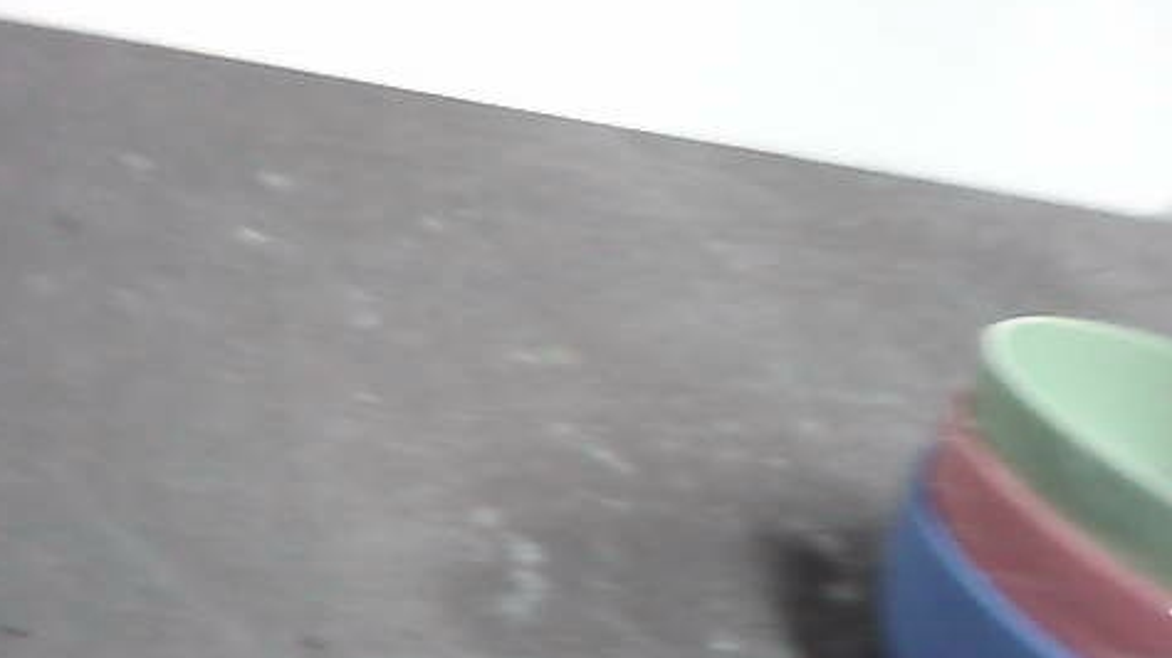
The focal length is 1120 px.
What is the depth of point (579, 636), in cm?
33.8
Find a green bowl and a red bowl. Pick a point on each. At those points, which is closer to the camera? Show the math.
Green bowl: at (1160, 439), depth: about 35.4 cm
Red bowl: at (1096, 594), depth: about 25.2 cm
Depths: 25.2 < 35.4
Closer to the camera: red bowl
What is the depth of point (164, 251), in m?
0.478
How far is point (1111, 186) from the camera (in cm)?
100.3
